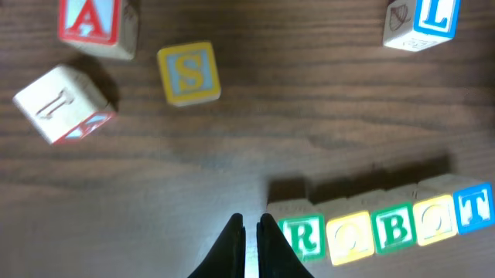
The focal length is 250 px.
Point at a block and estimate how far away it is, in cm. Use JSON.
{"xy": [63, 103], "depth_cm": 13.1}
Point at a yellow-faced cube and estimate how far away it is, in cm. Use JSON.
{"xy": [434, 211], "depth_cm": 16.6}
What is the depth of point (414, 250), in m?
0.200
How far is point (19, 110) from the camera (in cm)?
15.6
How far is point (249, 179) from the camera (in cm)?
17.8
